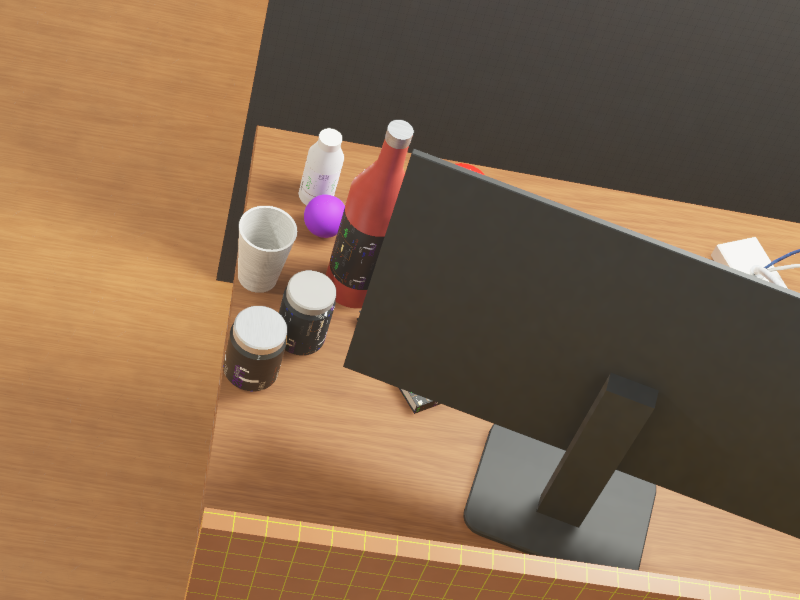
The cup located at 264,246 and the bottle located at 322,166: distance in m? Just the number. 0.13
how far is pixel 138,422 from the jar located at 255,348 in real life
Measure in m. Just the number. 0.82
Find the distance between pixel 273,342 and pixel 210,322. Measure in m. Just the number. 0.92
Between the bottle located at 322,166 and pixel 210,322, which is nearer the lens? bottle located at 322,166
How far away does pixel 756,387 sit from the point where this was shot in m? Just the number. 1.60
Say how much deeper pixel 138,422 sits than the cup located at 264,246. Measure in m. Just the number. 0.59
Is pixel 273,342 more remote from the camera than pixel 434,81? no
